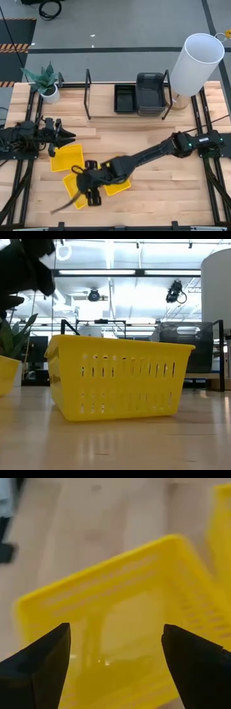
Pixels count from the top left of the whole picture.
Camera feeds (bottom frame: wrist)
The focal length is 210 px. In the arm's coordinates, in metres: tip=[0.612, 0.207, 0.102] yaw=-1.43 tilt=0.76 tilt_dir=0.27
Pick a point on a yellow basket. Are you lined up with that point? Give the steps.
Yellow basket: pixel (127, 625)
Where the gripper would land if it went straight down: (124, 653)
Offset right in the picture ≈ 0.005 m
Offset up in the picture ≈ 0.027 m
Picture right, in the arm's axes = (cos(yaw), sin(yaw)) = (cos(-1.43), sin(-1.43)) = (0.140, -0.990)
Picture up, in the arm's axes = (-sin(yaw), cos(yaw)) = (0.990, 0.140)
Move = offset right · picture right + offset up · picture up = 0.005 · (0.140, -0.990) + 0.027 · (0.990, 0.140) = (0.027, -0.001) m
Target = tip + move = (0.612, 0.207) + (0.027, -0.001) = (0.639, 0.206) m
Distance to move = √(0.027² + (-0.001)²) = 0.027 m
Lined up (within 0.02 m)? 0.027 ≥ 0.02, so no
